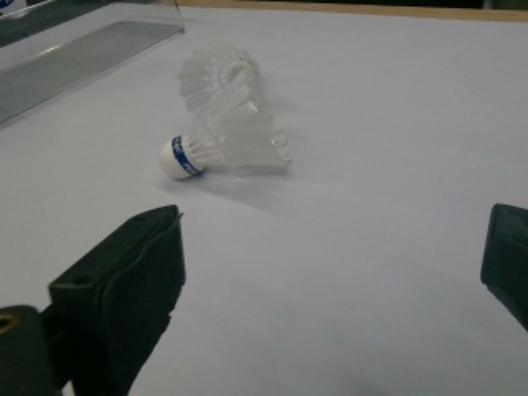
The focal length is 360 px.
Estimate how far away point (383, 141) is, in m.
0.24
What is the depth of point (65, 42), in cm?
36.8
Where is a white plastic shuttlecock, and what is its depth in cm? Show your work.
Position in the image: (236, 137)
Opposite edges: (219, 97), (226, 166)
Size in the image = √((226 − 219)² + (166 − 97)²) = 69 px
True size ≈ 4.0 cm
Depth = focal length × true size ÷ size in the image = 360 × 4.0 ÷ 69 = 20.9 cm
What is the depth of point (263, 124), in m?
0.20
